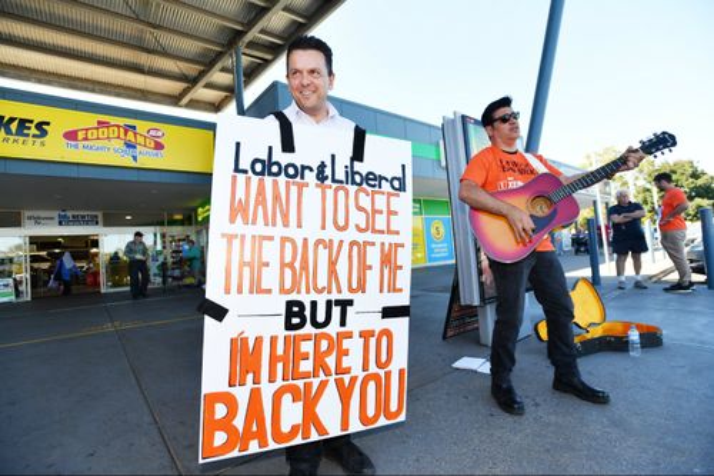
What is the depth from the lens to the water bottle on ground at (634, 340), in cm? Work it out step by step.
Edge pixels: (632, 324), (635, 356)
Actual size across the view ≈ 25.7 cm
Size in pixels = sqrt((635 - 632)^2 + (356 - 324)^2) = 32 px
Focal length ≈ 350 px
Depth = focal length * actual size / size in pixels = 350 * 25.7 / 32 = 281.1 cm
